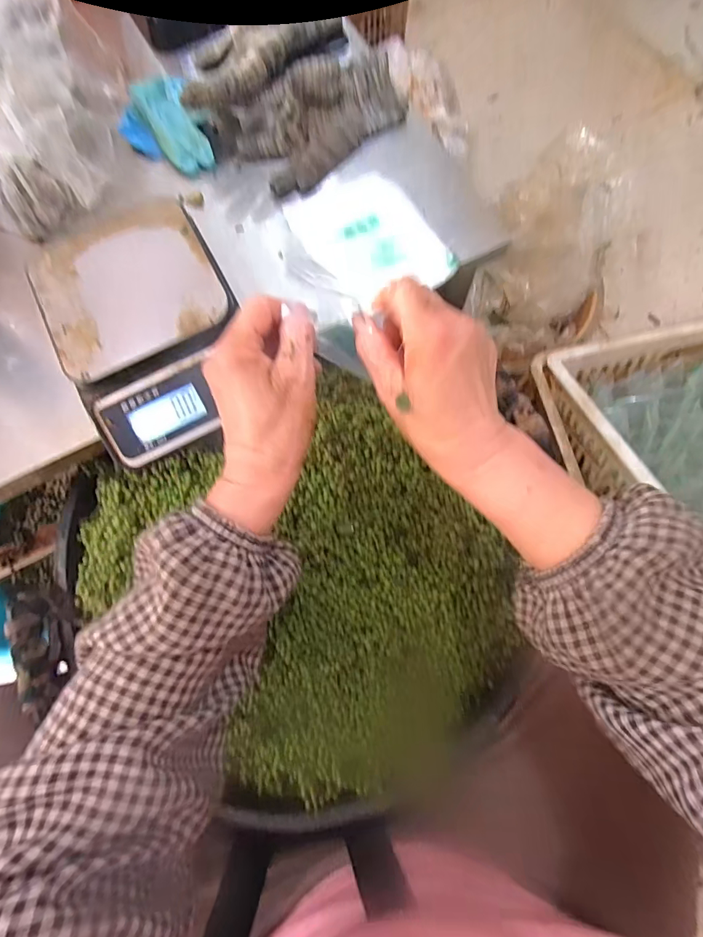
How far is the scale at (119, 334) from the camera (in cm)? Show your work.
Edges: (94, 223), (200, 439)
True size: about 21.2 cm
Size in pixels = sqrt((200 - 94)^2 + (439 - 223)^2) = 241 px
Focal length: about 440 px
Distance = focal length * true size / size in pixels = 440 * 21.2 / 241 = 38.7 cm
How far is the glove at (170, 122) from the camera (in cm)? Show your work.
Edges: (181, 78), (181, 174)
True size: about 10.0 cm
Size in pixels = 174 - 78 = 96 px
Distance = focal length * true size / size in pixels = 440 * 10.0 / 96 = 45.8 cm
